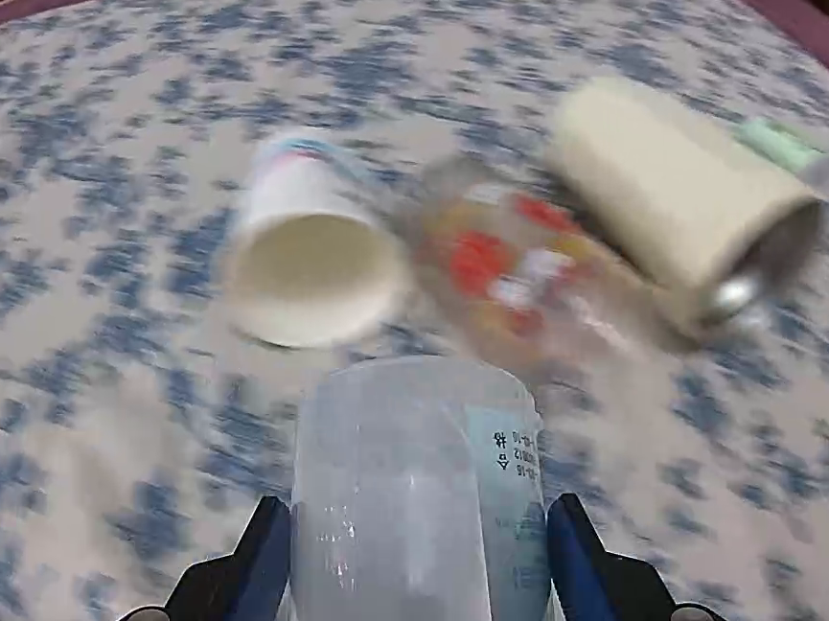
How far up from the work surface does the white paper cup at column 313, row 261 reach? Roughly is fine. 6 cm
